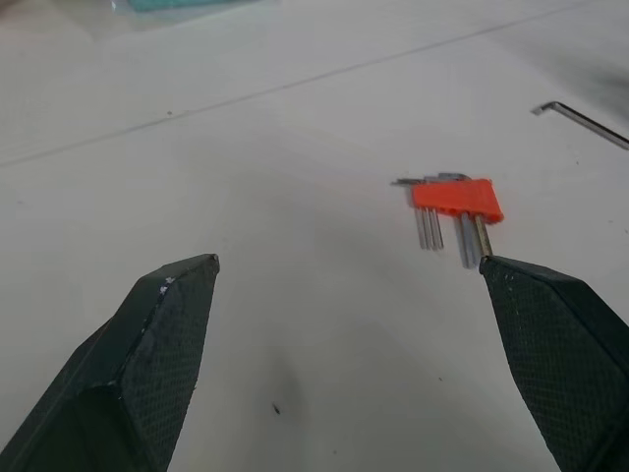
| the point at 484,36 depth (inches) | 15 |
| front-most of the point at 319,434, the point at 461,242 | point at 319,434 |
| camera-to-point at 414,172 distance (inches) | 9 |
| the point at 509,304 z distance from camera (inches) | 3 |
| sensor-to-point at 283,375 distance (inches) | 6 |
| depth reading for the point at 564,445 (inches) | 3 |
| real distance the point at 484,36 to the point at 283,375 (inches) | 15 |
